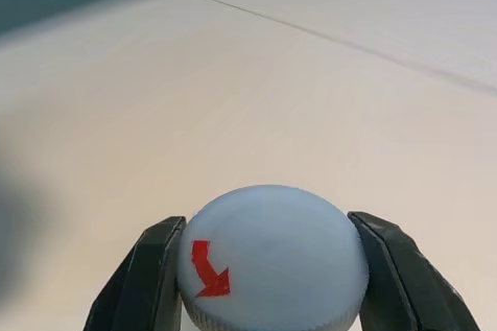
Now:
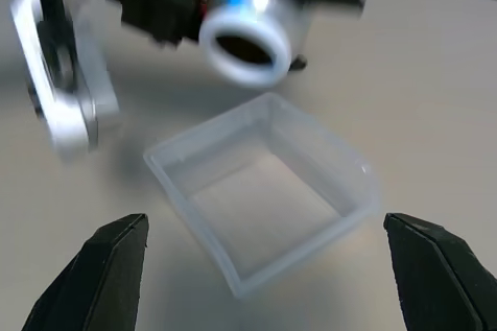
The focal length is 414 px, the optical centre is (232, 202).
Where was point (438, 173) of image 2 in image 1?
hidden
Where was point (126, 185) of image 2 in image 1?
hidden
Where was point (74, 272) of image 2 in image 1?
on the gripper
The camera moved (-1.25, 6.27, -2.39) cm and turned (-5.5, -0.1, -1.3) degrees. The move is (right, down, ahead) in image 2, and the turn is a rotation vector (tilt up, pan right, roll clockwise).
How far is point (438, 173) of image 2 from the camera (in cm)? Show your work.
Match in image 1: hidden, so can't triangulate
Depth ≈ 27.3 cm
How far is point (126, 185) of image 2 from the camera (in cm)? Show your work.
Match in image 1: hidden, so can't triangulate
Depth ≈ 30.0 cm
